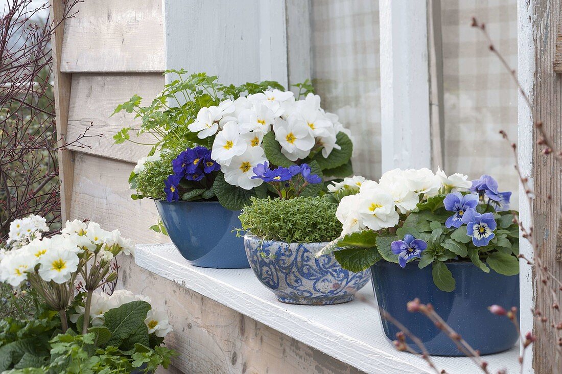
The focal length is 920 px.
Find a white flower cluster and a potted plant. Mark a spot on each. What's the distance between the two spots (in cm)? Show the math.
White flower cluster: at (257, 123), depth ≈ 169.8 cm
Potted plant: at (225, 156), depth ≈ 163.8 cm
Gap across the image ≈ 8.4 cm
Depth gap = 169.8 - 163.8 = 6.0 cm
Distance = sqrt(gap across the image^2 + depth gap^2) = sqrt(8.4^2 + 6.0^2) = 10.3 cm
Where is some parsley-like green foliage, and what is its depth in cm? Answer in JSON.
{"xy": [292, 219], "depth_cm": 146.6}
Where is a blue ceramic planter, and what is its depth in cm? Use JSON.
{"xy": [448, 306], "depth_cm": 126.2}
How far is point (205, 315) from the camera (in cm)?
187.6
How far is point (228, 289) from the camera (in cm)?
163.2
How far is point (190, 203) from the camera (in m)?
1.713
